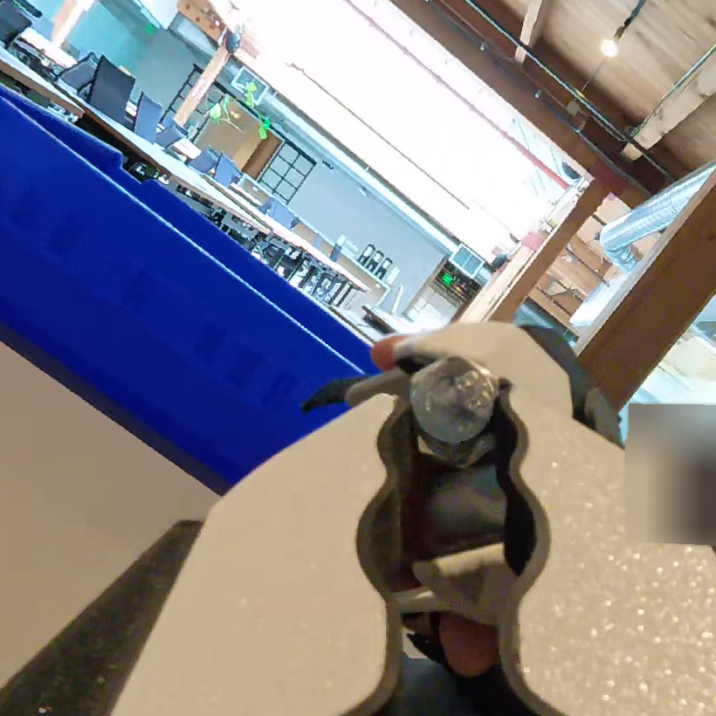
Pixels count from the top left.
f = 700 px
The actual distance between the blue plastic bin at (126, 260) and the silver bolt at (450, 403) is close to 12.8 inches.
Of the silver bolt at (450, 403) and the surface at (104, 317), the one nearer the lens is the silver bolt at (450, 403).
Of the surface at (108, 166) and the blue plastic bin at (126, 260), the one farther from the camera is the surface at (108, 166).
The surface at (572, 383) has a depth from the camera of 8.9 inches.
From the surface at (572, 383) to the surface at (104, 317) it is 11.5 inches.
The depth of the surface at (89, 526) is 11.5 inches.
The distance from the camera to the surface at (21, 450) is 12.5 inches.
